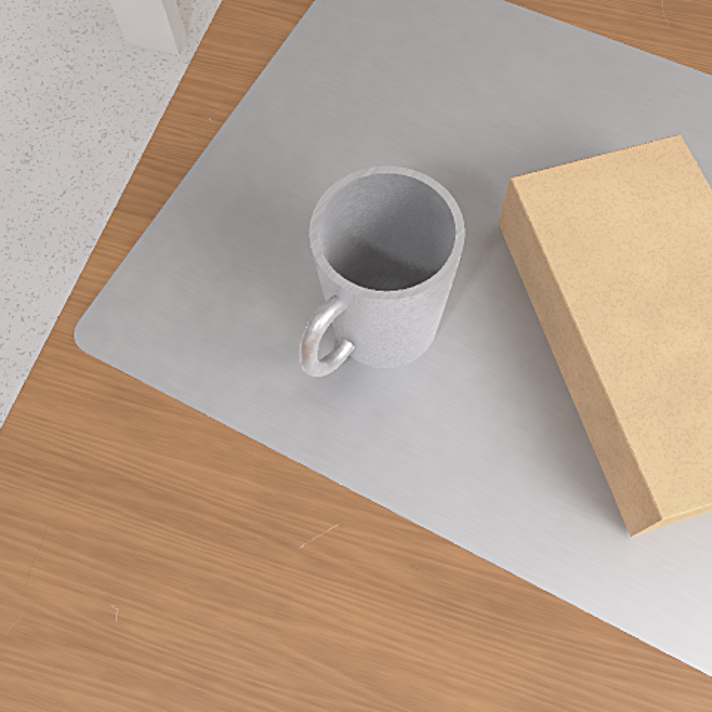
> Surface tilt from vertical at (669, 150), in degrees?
90
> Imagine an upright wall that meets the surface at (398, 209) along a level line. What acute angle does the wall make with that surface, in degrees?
3
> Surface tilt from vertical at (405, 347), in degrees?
4
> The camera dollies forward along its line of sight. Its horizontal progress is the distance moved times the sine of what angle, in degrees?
23
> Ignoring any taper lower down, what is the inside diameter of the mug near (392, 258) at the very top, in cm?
7
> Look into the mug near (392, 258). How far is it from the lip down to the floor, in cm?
10
